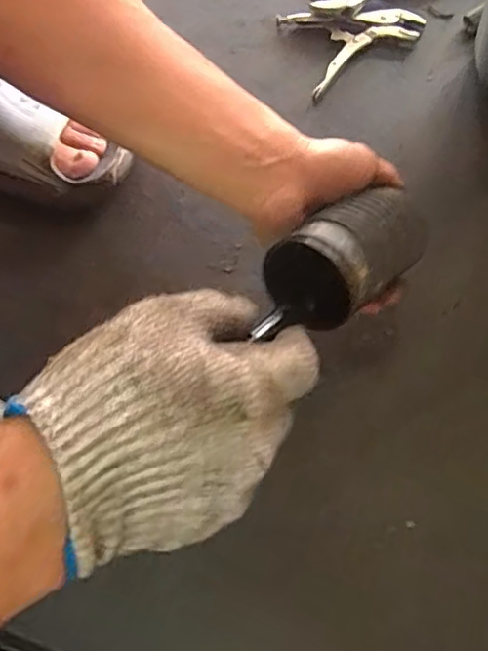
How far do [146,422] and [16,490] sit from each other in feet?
0.156

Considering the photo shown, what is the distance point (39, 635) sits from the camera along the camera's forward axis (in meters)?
0.544

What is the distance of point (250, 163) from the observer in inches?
14.57

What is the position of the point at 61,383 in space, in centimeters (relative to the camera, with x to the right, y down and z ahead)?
(-6.8, 1.7, 26.2)

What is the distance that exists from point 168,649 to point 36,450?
1.152 ft

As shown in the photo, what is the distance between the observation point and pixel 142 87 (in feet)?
1.092

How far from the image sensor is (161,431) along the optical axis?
257 millimetres

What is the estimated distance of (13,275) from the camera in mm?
645

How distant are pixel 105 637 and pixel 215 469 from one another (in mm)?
336

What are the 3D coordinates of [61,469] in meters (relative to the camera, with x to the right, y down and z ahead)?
(-0.062, 0.046, 0.250)

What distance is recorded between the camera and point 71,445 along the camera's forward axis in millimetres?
251

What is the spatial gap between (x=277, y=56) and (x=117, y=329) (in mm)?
520

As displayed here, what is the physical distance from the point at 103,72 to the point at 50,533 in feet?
0.728

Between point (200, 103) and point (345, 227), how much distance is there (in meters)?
0.115

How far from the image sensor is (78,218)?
63.9 cm

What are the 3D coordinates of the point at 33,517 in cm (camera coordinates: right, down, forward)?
(-7.1, 6.1, 25.2)

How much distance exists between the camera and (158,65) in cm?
33.2

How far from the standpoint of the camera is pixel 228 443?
266mm
